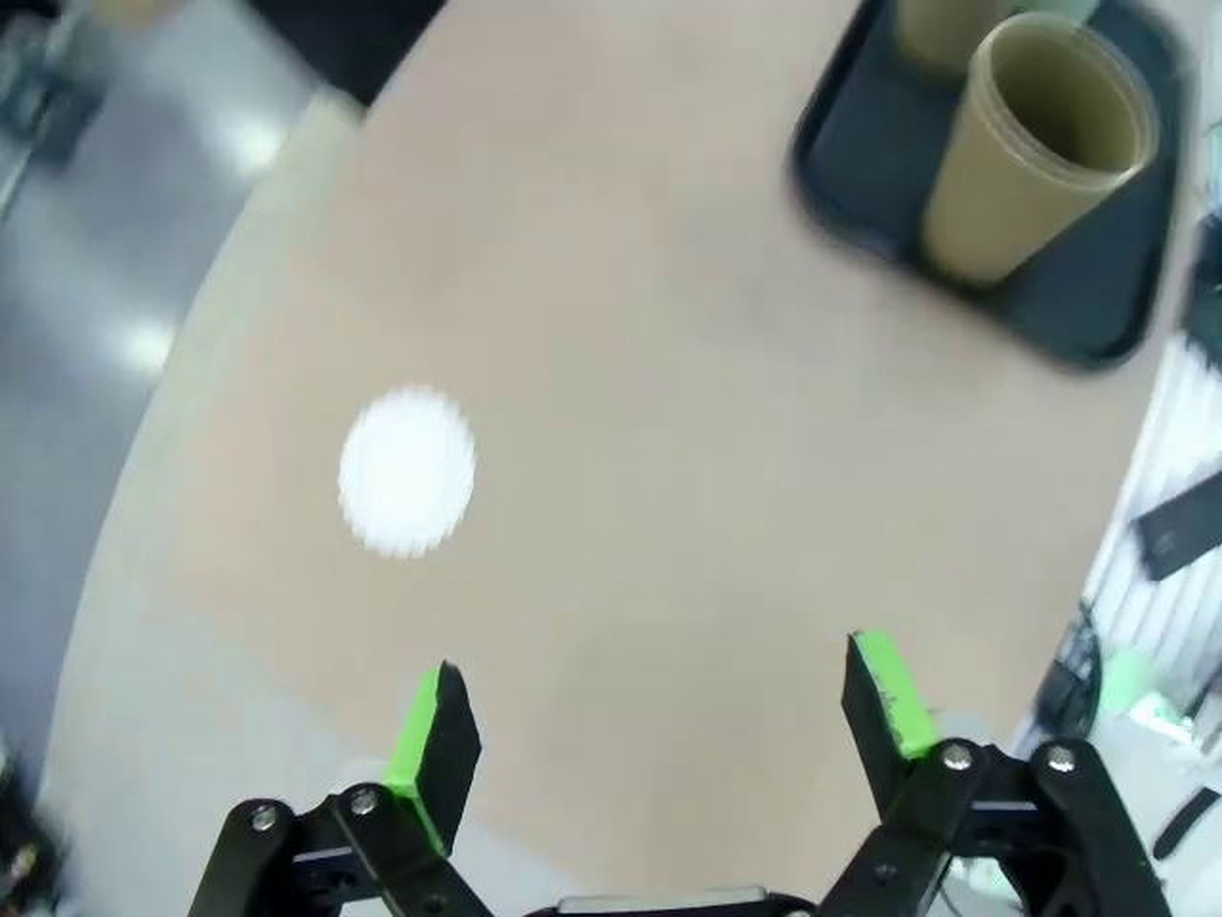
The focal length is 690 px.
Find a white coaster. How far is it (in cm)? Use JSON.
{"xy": [409, 449], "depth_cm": 43.6}
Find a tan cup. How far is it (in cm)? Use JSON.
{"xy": [1054, 128], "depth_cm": 27.8}
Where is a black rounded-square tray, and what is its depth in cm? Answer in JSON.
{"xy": [871, 134], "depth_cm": 39.3}
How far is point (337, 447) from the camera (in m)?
0.447
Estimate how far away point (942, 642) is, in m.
0.367
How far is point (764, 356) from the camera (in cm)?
39.9
